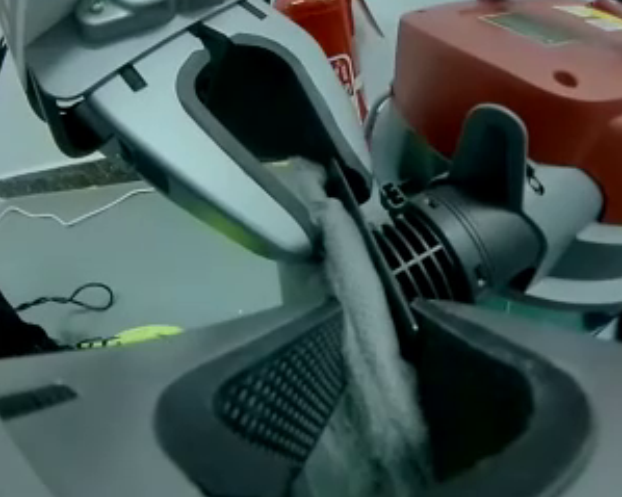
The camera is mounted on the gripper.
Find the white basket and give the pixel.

There isn't a white basket in this view.

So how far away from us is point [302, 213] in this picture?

Around 0.116 m.

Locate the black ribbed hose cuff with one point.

[444, 238]

